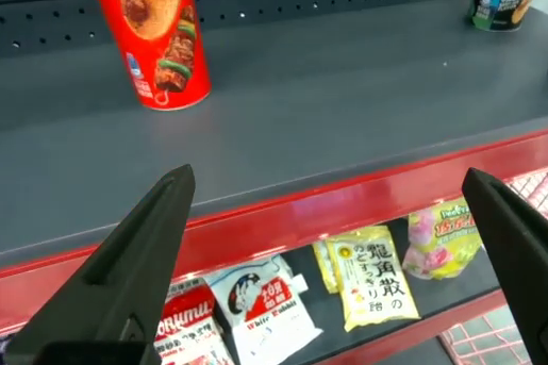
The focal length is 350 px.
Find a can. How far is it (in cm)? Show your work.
Position in the image: (152, 22)
Opposite edges: (121, 56), (202, 40)
Apparent size = √((202 - 121)² + (56 - 40)²) = 83 px
Real size ≈ 6.5 cm
Depth = focal length · real size / apparent size = 350 · 6.5 / 83 = 27.4 cm
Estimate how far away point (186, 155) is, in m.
0.264
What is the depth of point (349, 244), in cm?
66.2
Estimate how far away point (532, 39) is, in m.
0.410
